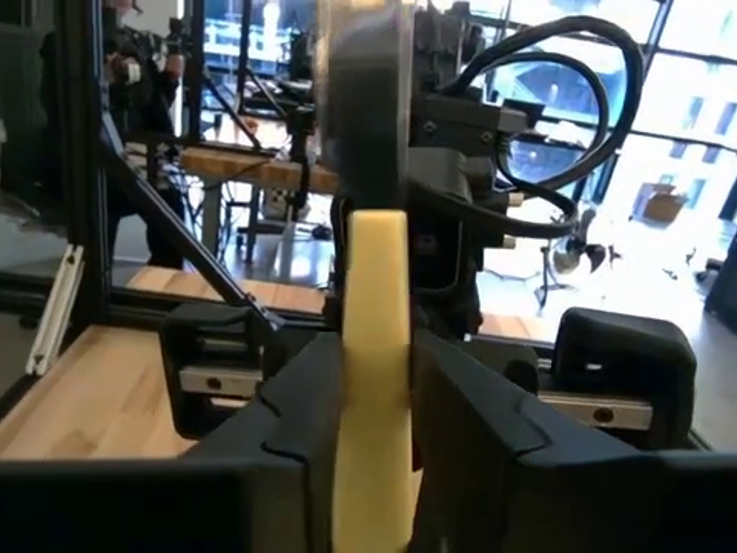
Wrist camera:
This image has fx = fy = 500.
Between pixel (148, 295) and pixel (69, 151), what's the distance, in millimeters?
Roughly 217 mm.
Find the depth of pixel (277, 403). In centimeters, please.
It's roughly 7.2 cm from the lens.
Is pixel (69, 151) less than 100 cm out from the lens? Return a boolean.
True
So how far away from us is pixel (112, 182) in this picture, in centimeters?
Somewhere near 56.3 cm.
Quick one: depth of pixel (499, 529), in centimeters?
Depth: 6.3 cm.
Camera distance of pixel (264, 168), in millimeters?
1550 mm from the camera.
